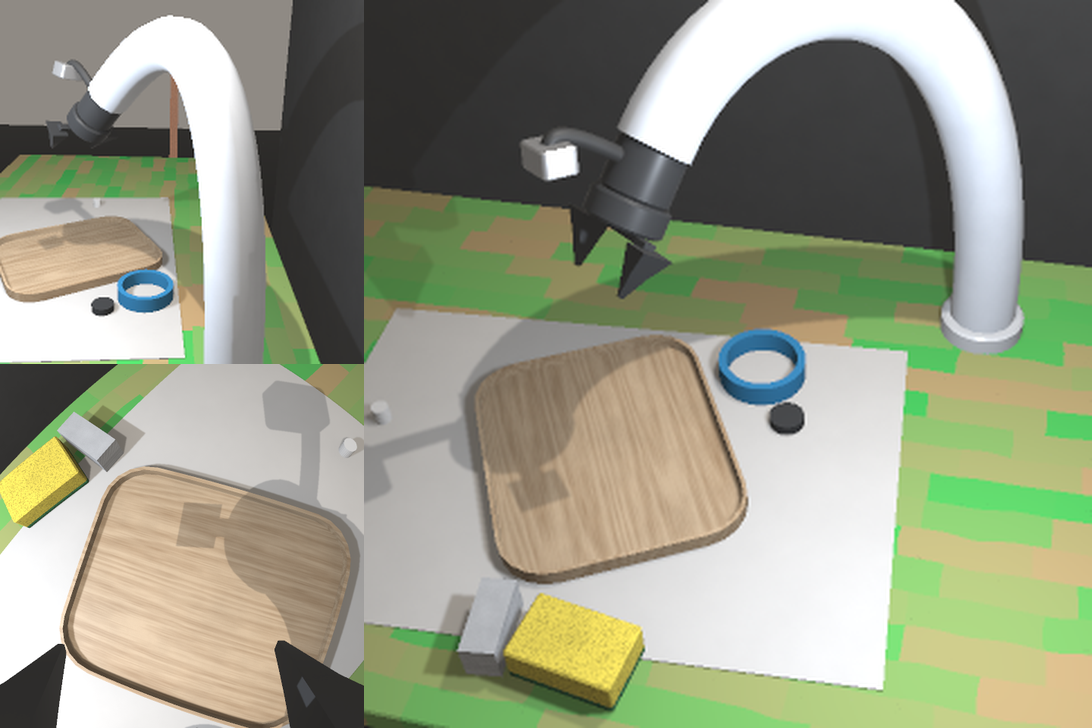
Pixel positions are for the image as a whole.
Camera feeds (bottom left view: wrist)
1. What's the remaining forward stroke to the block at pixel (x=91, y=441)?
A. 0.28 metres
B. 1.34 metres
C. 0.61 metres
A
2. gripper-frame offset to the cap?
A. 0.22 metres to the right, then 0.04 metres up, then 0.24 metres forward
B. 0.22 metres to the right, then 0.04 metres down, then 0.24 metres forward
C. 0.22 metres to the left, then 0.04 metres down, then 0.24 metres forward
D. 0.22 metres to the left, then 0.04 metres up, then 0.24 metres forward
A
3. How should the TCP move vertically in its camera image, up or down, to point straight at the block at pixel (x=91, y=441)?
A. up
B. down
A
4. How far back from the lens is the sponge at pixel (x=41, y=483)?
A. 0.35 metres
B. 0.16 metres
A
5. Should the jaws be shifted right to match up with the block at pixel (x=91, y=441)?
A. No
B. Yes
A
